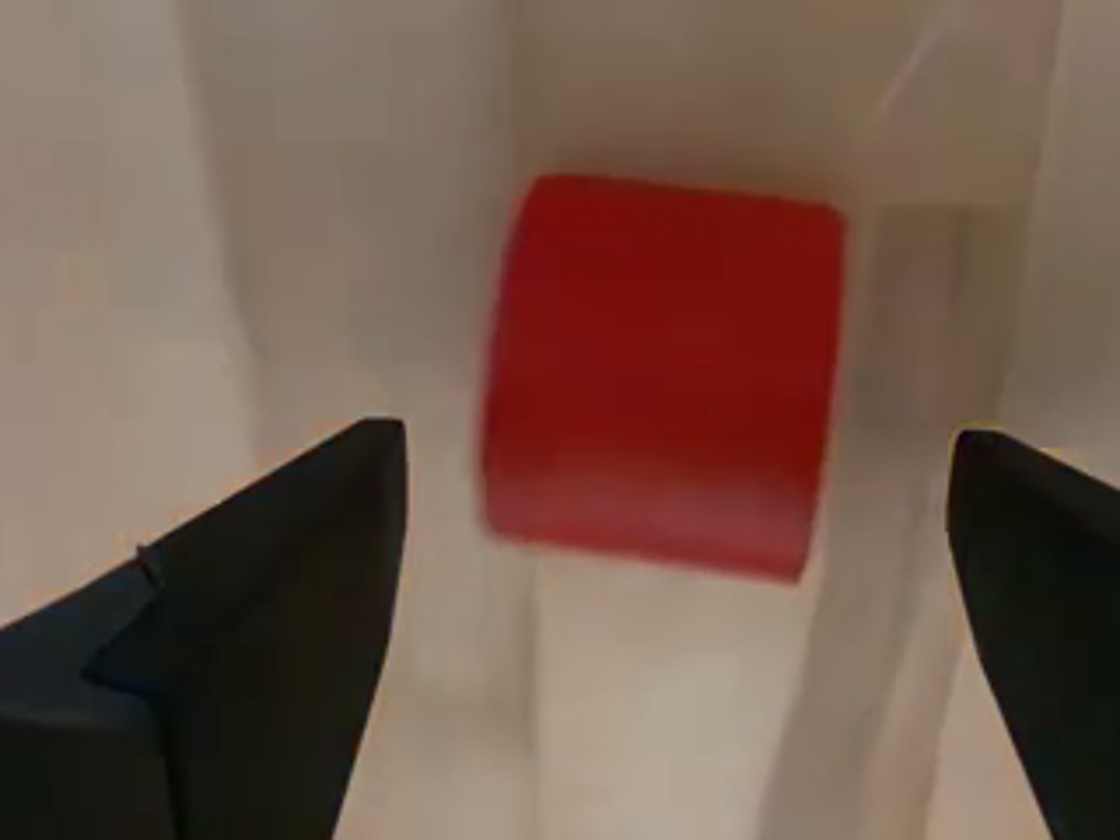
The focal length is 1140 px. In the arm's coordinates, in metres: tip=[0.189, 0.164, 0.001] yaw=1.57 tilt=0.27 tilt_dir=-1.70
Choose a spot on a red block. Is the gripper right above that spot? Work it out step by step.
Red block: pixel (659, 369)
Spot straight below the gripper: (671, 471)
Error right in the picture ≈ 0.001 m
Error up in the picture ≈ 0.015 m
Picture right, in the arm's axes = (cos(yaw), sin(yaw)) = (cos(1.57), sin(1.57)) = (0.001, 1.000)
Picture up, in the arm's axes = (-sin(yaw), cos(yaw)) = (-1.000, 0.001)
Move = error right × picture right + error up × picture up = 0.001 × (0.001, 1.000) + 0.015 × (-1.000, 0.001) = (-0.015, 0.001) m
New position = tip + move = (0.189, 0.164) + (-0.015, 0.001) = (0.174, 0.165) m
Length of the move = √((-0.015)² + 0.001²) = 0.015 m
Lined up (within 0.02 m)? 0.015 < 0.02, so yes
